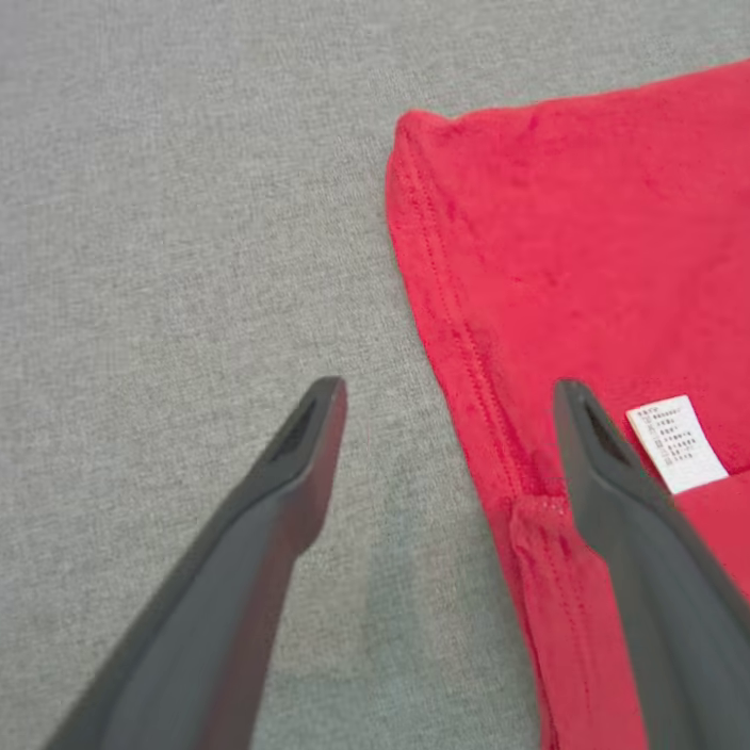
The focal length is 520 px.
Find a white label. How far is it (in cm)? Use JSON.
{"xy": [665, 422], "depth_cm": 18.6}
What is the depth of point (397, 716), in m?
0.171
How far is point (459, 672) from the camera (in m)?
0.174
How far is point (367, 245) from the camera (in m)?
0.208
